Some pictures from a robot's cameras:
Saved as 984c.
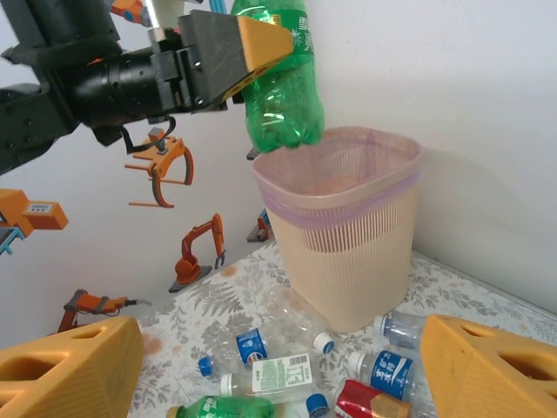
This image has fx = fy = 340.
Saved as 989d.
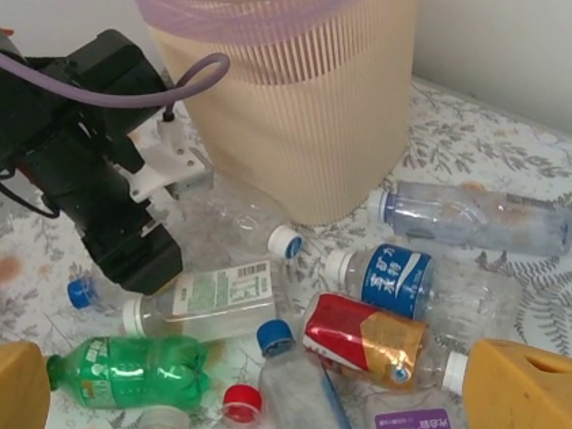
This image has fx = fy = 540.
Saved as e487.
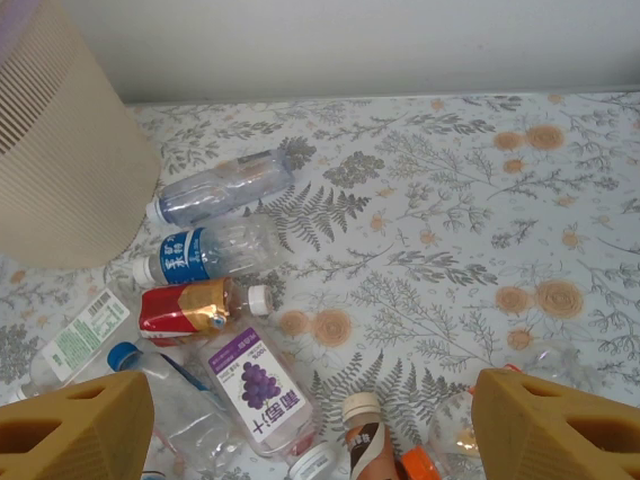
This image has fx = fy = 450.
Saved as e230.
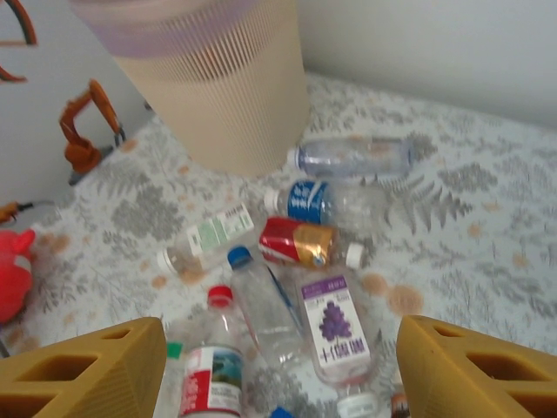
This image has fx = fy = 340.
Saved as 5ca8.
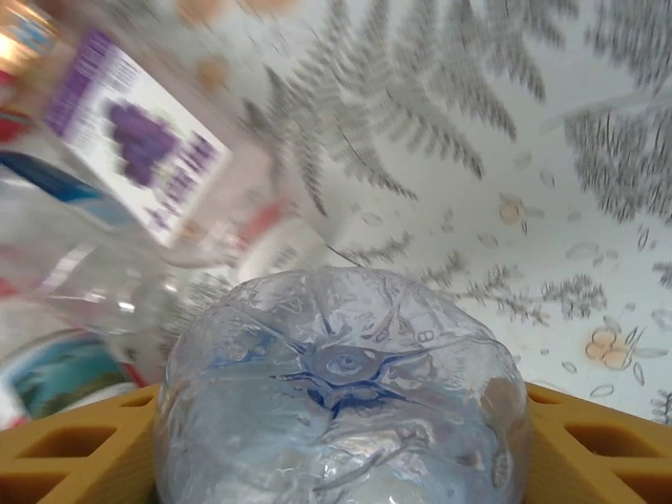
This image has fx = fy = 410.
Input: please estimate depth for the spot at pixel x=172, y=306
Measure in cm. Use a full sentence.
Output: The spot at pixel x=172, y=306 lies at roughly 22.9 cm from the camera.
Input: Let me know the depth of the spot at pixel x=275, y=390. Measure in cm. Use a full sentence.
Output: The spot at pixel x=275, y=390 appears at a camera distance of 7.2 cm.
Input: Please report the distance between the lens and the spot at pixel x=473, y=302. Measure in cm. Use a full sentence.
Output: From where the picture was taken, the spot at pixel x=473, y=302 is about 17.9 cm away.
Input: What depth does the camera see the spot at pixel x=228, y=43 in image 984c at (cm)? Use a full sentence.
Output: Relative to the camera, the spot at pixel x=228, y=43 in image 984c sits at a depth of 22.7 cm.
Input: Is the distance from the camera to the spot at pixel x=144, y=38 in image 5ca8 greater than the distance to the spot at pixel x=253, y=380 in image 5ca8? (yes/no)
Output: Yes.
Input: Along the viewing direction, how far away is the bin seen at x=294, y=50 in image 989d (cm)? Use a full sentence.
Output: The distance between the lens and the bin seen at x=294, y=50 in image 989d is 41.6 cm.
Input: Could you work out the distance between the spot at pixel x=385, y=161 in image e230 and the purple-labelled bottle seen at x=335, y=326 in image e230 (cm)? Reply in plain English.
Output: Straight-line distance, the spot at pixel x=385, y=161 in image e230 to the purple-labelled bottle seen at x=335, y=326 in image e230: 25.0 cm.
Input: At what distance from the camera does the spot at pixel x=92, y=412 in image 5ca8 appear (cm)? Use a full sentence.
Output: Measured from the camera, the spot at pixel x=92, y=412 in image 5ca8 is 7.5 cm away.
